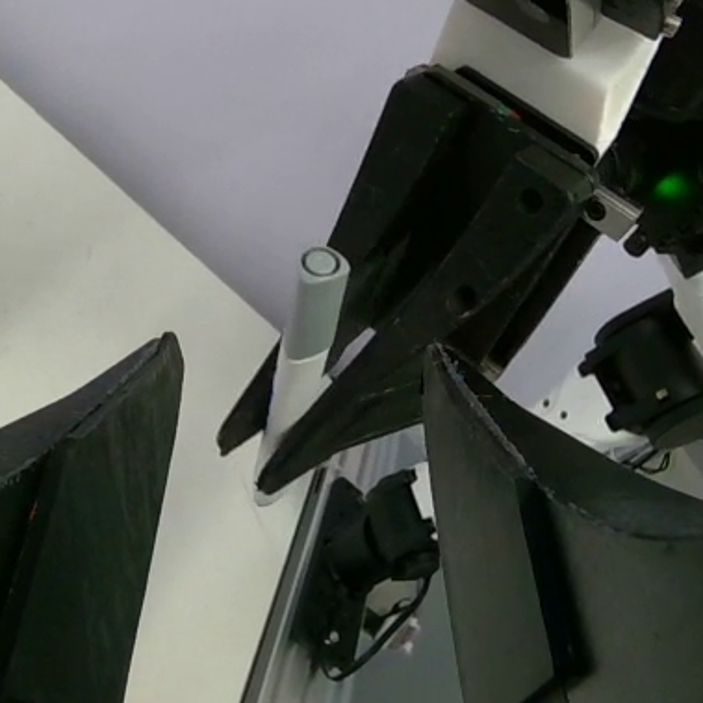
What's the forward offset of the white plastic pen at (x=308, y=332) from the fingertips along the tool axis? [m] Around 0.021 m forward.
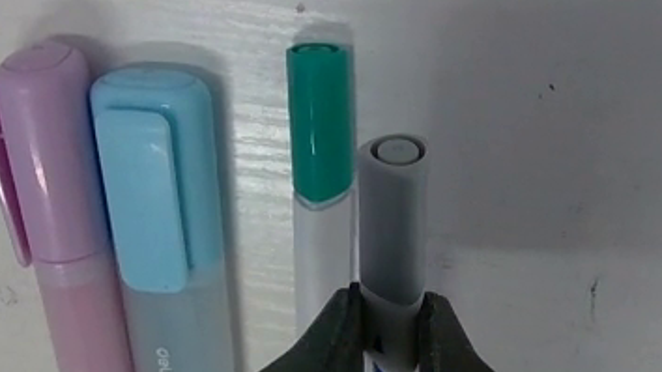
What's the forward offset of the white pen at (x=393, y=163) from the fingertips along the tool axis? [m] Around 0.008 m forward.
